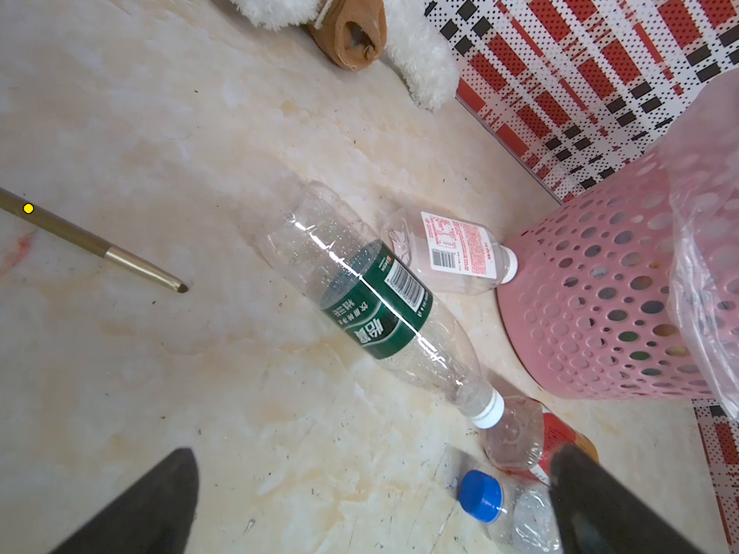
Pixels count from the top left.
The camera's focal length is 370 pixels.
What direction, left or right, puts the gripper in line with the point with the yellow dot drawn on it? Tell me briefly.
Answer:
Left, that's it.
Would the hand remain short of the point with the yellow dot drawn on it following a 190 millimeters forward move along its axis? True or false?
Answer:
False
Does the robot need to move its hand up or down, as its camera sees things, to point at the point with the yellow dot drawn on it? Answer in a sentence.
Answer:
That's a move up.
